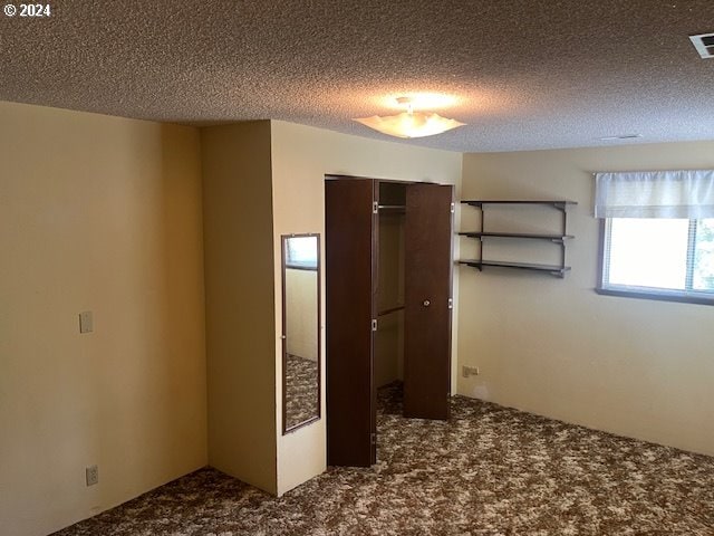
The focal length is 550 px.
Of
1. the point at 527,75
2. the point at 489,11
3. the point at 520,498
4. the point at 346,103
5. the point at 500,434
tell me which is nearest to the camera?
the point at 489,11

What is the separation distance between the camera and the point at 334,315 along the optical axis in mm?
3826

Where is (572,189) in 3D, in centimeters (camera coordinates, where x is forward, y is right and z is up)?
(458, 181, 66)

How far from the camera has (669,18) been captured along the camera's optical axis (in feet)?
4.76

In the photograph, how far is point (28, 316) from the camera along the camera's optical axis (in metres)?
2.87

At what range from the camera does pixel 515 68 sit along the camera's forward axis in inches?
77.9

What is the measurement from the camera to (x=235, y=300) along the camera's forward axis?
3.58 meters

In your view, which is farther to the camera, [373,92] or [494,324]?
[494,324]

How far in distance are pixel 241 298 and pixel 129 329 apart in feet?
2.28

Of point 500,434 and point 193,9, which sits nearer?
point 193,9

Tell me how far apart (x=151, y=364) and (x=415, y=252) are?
231 cm

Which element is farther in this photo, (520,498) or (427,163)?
(427,163)

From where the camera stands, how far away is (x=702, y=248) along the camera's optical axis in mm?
4074

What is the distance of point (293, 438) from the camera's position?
3555mm

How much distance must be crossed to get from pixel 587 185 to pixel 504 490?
2511mm

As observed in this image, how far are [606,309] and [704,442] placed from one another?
1.18 meters

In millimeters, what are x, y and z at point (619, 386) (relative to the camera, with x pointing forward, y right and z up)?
(4461, 2142, -969)

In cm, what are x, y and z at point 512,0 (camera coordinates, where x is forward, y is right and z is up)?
(133, 38, 65)

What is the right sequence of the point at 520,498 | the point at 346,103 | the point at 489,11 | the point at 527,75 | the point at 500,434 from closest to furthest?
1. the point at 489,11
2. the point at 527,75
3. the point at 346,103
4. the point at 520,498
5. the point at 500,434

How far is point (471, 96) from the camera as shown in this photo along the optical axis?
8.07ft

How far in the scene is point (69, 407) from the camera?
3.07 meters

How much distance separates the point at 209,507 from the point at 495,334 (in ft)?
9.73

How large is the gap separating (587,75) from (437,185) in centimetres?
252
